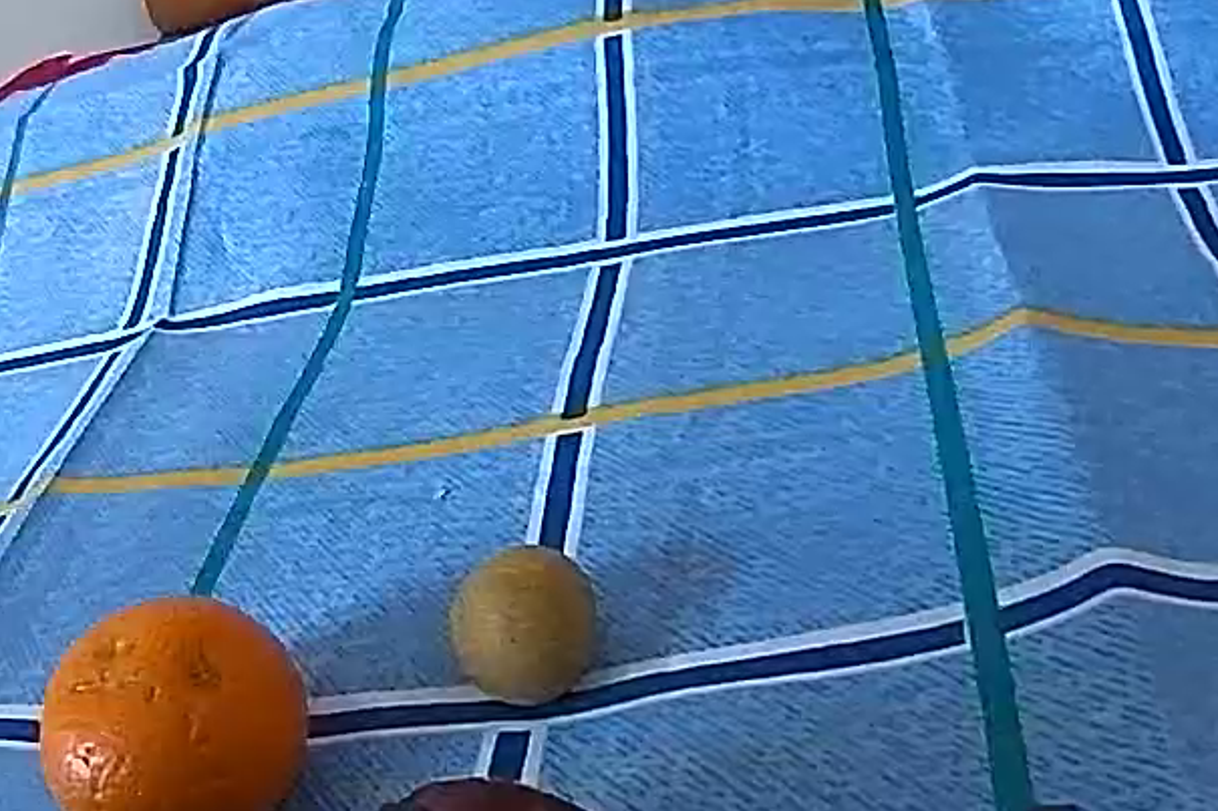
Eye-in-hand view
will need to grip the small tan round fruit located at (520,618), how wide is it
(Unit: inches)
0.9
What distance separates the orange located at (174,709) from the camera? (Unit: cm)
17.5
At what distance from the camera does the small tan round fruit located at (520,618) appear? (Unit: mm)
196
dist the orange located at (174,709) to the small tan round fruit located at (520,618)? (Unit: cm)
5.7
